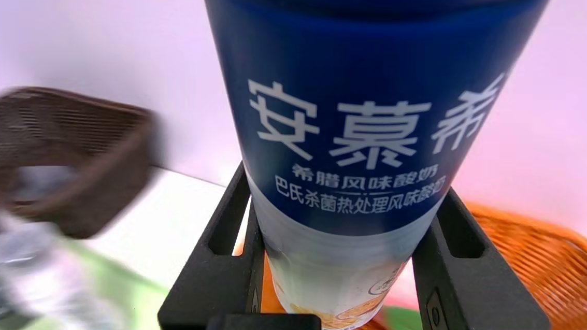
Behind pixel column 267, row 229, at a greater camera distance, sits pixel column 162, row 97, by 35.9 cm.
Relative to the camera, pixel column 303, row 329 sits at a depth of 6.4 cm.
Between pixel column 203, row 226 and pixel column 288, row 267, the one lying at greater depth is pixel column 203, row 226.
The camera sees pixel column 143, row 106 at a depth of 47.7 cm.
